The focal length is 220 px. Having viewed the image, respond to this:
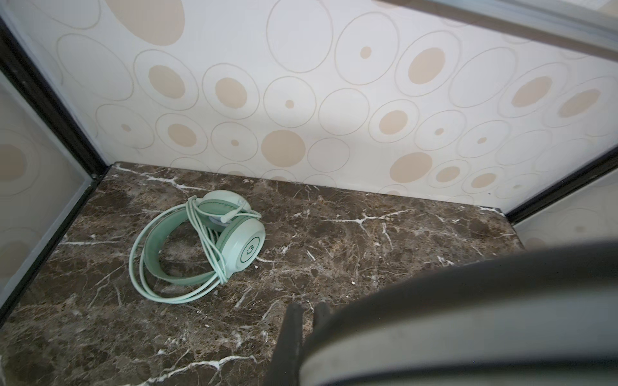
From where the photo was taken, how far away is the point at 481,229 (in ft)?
2.042

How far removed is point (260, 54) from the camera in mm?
360

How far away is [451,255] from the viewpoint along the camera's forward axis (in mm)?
551

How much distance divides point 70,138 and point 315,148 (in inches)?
19.99

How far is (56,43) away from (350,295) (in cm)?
65.0

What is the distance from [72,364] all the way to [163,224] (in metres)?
0.212

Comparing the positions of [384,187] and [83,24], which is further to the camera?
[384,187]

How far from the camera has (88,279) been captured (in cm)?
37.4

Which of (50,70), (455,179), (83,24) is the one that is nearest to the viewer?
(83,24)

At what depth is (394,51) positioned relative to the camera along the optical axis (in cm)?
35.7

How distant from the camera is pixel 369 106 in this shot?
435 mm

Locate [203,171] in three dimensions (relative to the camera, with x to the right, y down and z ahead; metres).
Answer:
(-0.261, -0.050, 0.548)

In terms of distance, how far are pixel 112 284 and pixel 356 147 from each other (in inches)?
21.25

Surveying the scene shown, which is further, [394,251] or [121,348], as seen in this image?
[394,251]

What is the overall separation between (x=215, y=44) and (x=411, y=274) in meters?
0.576

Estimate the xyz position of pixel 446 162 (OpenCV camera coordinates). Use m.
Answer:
(0.356, -0.073, 0.551)

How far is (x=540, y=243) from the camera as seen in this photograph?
2.104ft

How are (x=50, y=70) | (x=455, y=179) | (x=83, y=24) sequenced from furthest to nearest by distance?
(x=455, y=179), (x=50, y=70), (x=83, y=24)

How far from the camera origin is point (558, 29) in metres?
0.302

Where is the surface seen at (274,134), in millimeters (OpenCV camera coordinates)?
(-71, -122, 482)

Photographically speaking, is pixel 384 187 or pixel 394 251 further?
pixel 384 187

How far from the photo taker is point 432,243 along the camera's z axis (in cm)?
56.0

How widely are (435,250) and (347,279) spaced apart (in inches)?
10.25
